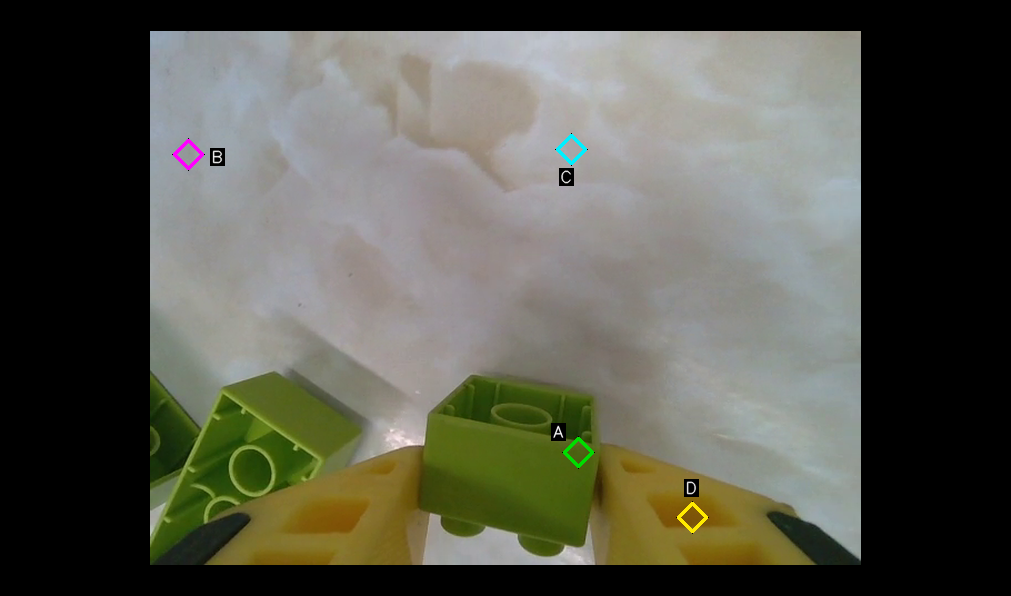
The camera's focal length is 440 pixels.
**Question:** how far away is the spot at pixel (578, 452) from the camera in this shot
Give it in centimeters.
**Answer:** around 7.8 cm

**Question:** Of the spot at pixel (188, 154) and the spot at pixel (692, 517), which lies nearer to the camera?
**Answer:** the spot at pixel (692, 517)

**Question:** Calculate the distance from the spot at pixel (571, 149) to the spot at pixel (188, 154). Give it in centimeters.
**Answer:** around 11.3 cm

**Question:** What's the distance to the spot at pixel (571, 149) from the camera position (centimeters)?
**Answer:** around 10.9 cm

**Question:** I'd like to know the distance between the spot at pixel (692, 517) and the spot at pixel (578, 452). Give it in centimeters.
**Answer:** around 2.1 cm

